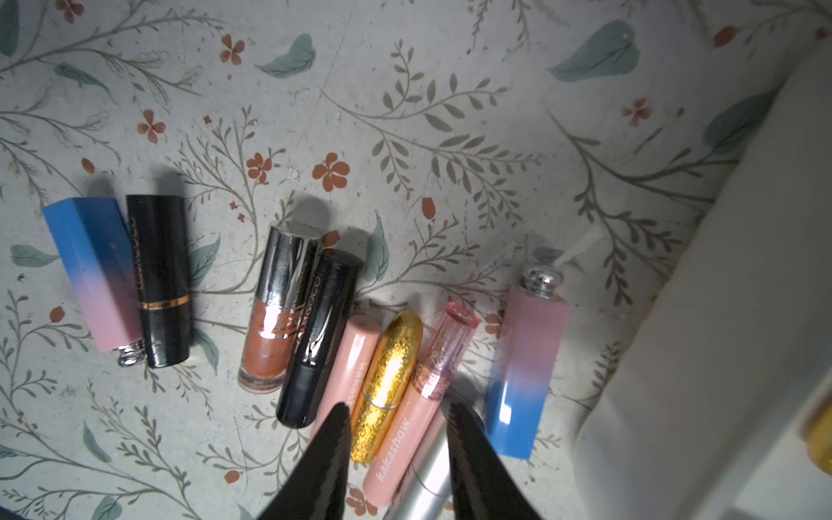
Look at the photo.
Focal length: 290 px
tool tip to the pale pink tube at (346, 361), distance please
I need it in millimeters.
52

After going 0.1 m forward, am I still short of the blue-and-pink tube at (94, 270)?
no

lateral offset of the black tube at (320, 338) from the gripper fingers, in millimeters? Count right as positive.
-40

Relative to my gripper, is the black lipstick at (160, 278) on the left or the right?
left

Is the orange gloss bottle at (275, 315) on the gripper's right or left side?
left

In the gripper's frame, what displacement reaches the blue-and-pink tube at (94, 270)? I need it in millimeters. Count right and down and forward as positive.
[-146, -20, 55]

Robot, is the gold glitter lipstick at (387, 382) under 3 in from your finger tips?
yes

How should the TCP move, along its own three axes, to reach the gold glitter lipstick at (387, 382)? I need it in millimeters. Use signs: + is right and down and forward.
[-9, 24, 36]

